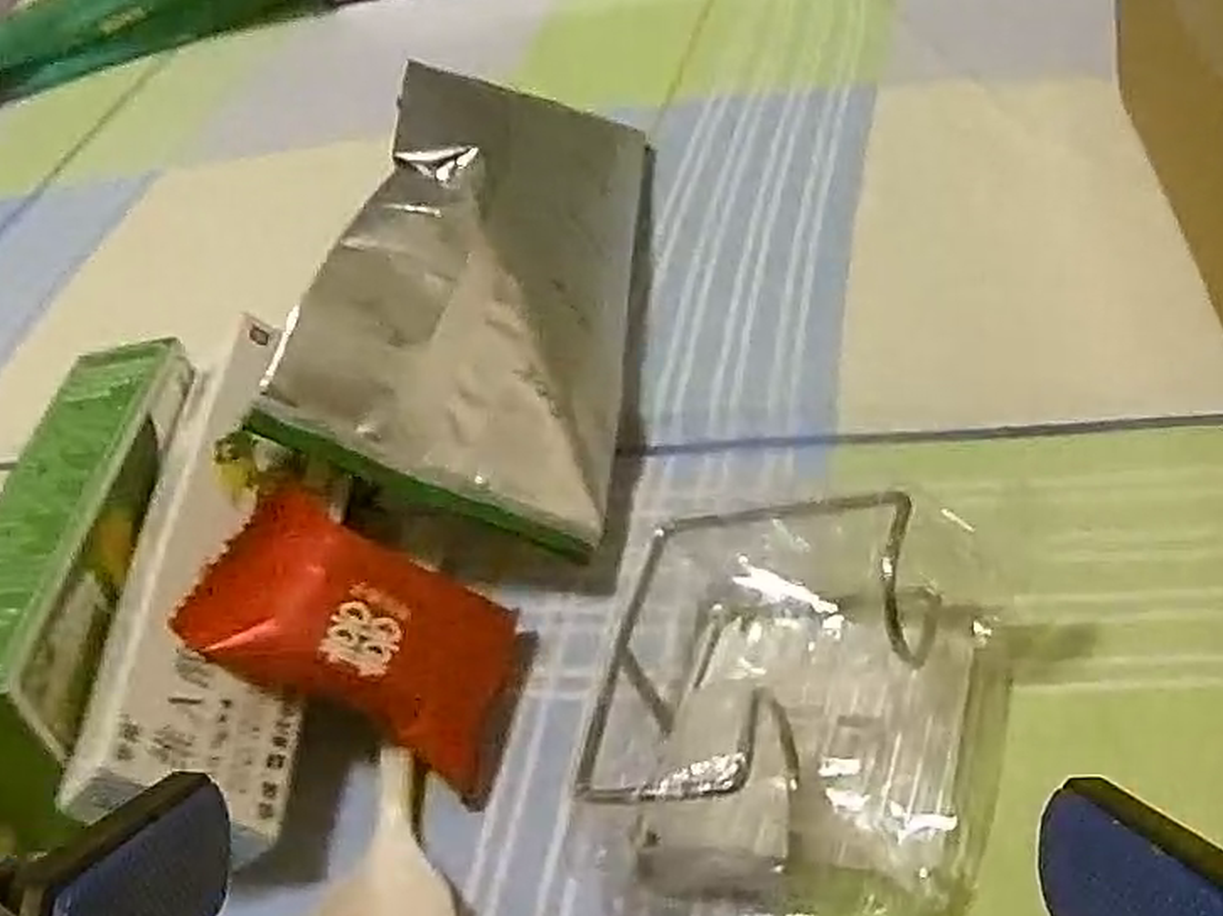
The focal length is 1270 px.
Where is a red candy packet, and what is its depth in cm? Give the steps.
Position in the image: (304, 608)
Endpoints: (223, 554), (492, 704)
Size in pixels = √((492 - 223)² + (704 - 554)²) = 308 px
Physical size ≈ 6.3 cm
Depth = focal length × physical size / size in pixels = 1270 × 6.3 / 308 = 26.0 cm
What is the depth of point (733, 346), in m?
0.333
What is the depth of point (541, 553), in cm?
29.5
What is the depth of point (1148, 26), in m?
0.325
